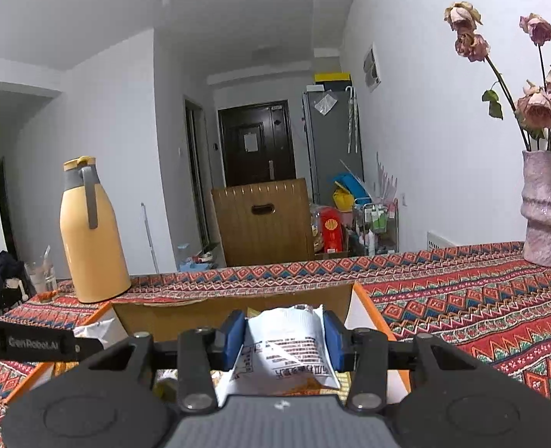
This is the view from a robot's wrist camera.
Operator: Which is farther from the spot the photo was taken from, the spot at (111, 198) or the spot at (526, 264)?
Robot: the spot at (111, 198)
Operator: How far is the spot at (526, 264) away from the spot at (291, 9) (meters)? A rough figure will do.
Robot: approximately 3.1 metres
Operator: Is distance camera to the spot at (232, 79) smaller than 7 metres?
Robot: yes
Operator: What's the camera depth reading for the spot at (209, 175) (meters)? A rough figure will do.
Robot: approximately 4.1 metres
